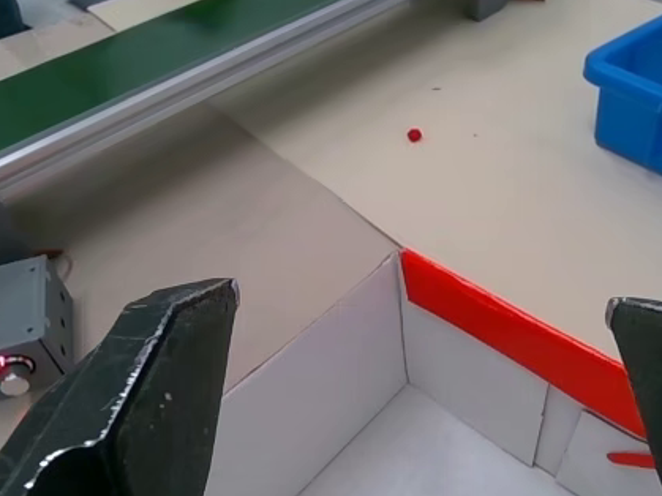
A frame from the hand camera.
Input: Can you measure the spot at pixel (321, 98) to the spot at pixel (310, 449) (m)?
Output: The distance is about 0.308 m.
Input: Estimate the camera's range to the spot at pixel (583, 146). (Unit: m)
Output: The depth is 0.412 m.
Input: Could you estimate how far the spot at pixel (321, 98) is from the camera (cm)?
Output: Roughly 48.5 cm.
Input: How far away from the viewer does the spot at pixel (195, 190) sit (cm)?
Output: I'd estimate 41.3 cm.
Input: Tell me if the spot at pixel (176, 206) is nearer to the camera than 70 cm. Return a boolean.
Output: True
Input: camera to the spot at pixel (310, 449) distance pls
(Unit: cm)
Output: Estimated at 24.5 cm.
